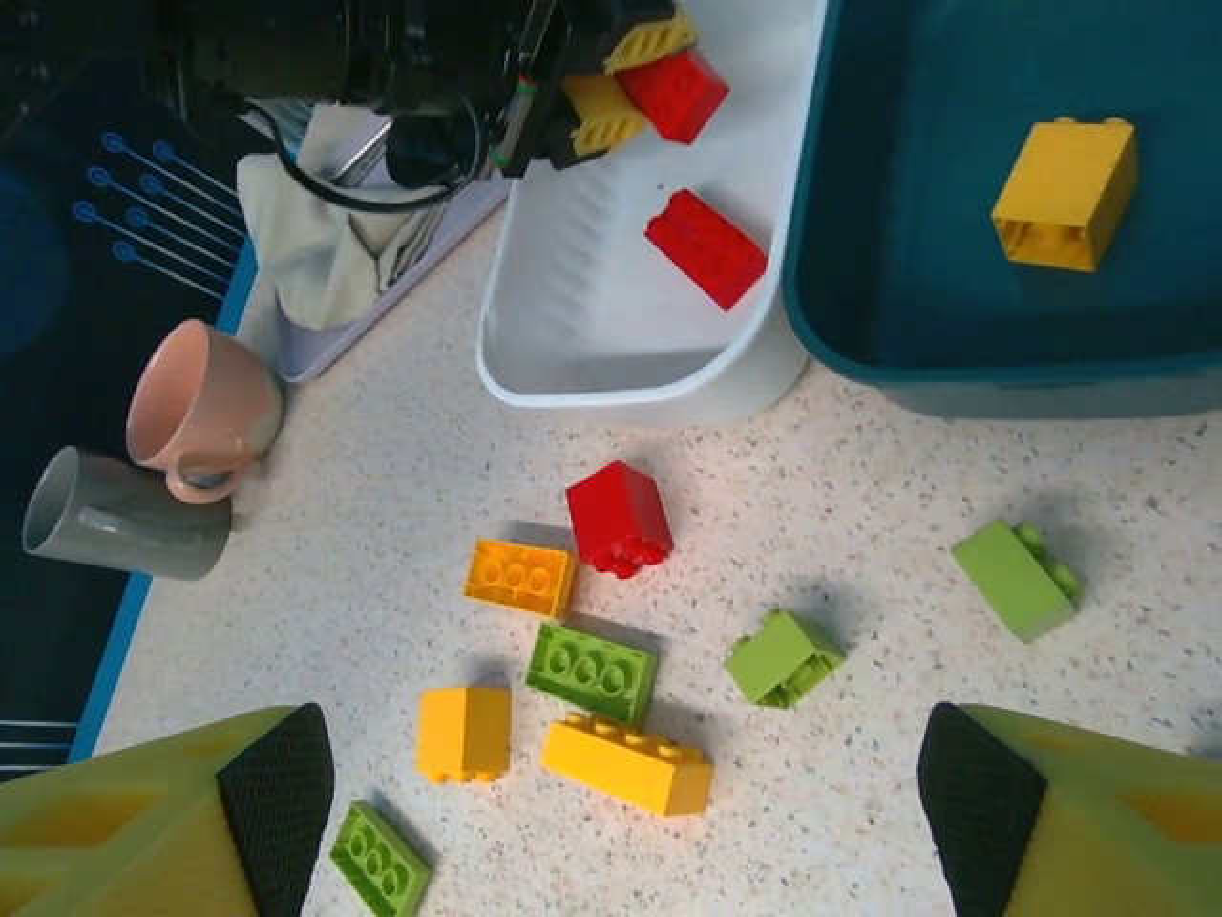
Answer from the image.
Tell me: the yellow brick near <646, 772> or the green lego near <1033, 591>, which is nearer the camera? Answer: the green lego
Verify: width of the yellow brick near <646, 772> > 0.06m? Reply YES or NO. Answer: NO
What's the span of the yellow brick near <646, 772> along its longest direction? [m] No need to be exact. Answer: 0.07m
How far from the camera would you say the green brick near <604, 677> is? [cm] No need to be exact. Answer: 33cm
